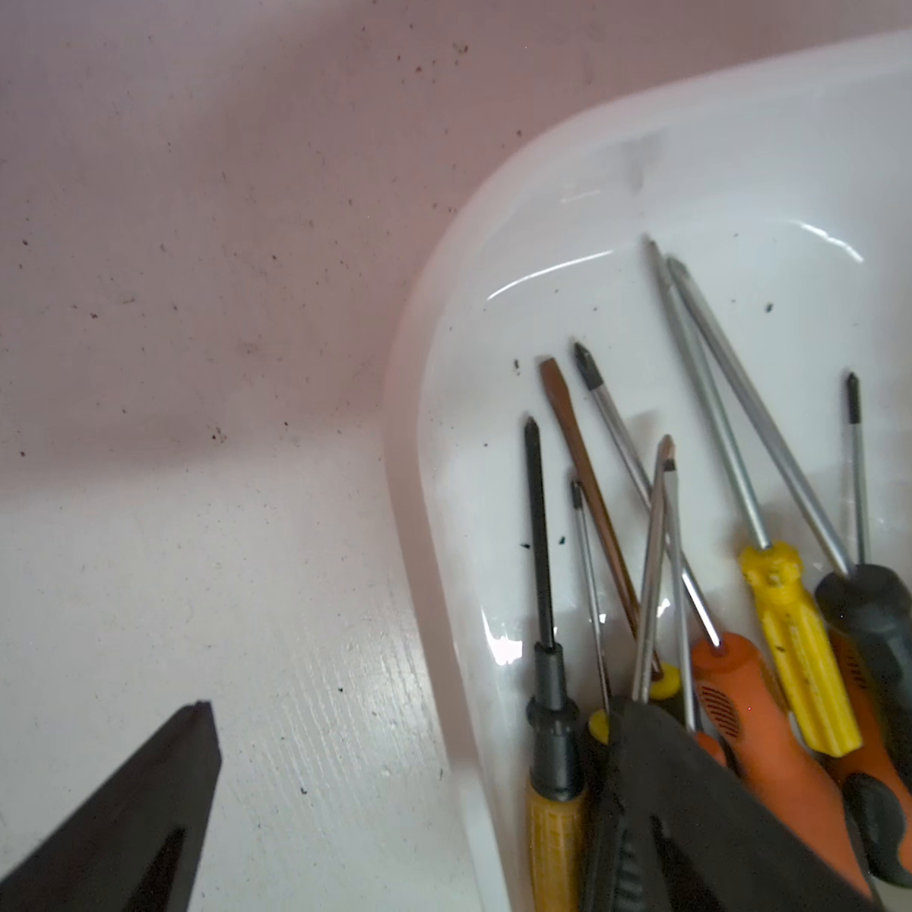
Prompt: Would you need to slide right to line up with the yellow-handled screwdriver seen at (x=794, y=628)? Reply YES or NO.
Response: YES

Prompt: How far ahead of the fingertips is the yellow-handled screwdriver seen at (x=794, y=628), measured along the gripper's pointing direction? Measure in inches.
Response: ~2.1 inches

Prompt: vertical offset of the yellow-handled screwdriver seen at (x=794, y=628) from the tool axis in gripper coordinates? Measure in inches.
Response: 1.1 inches down

